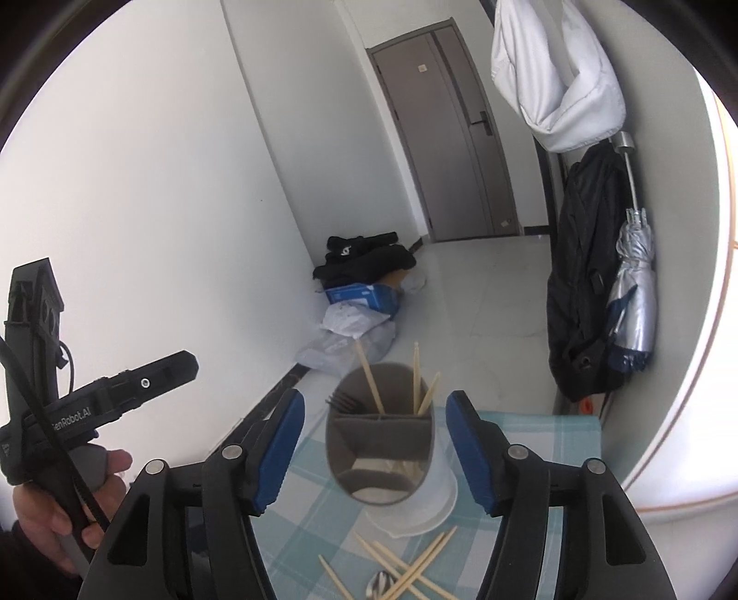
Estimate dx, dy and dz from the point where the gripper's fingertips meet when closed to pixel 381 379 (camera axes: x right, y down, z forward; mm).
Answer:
(3, 21, 143)

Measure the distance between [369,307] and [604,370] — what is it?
1.180m

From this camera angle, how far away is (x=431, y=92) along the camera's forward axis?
175.8cm

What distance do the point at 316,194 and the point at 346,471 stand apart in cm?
152.1

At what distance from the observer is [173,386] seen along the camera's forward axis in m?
0.127

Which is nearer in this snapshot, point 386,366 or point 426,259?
point 386,366

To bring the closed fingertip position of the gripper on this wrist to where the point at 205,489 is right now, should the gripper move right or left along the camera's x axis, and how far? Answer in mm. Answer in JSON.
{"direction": "left", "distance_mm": 50}

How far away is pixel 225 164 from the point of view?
97.0 cm

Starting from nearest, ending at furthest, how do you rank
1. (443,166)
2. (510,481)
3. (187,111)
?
(510,481) < (187,111) < (443,166)

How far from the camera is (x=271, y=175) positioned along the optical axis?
1.178m

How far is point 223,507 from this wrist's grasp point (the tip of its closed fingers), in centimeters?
8.6

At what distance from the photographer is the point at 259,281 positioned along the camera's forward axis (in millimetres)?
1173

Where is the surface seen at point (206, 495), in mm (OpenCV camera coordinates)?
(-47, 49, 58)

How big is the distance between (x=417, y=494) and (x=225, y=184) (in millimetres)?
1263

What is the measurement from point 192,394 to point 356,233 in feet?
4.438

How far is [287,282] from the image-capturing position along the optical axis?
1.297m

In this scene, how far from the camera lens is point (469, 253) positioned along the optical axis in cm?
211.0

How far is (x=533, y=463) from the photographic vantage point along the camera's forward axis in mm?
71

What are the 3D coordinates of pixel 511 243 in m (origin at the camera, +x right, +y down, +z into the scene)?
(1.071, -0.614, 2.040)

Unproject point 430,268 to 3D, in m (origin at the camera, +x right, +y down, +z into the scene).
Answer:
(0.391, -0.384, 2.060)

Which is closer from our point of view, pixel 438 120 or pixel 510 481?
pixel 510 481

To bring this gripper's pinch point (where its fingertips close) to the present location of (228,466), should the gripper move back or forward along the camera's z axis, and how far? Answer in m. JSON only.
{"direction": "back", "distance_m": 0.059}

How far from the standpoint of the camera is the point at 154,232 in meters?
0.762

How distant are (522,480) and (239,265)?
1227 mm

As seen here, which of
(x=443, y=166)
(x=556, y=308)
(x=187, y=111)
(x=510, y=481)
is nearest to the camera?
(x=510, y=481)

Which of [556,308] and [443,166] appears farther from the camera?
[443,166]

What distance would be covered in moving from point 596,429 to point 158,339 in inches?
47.28
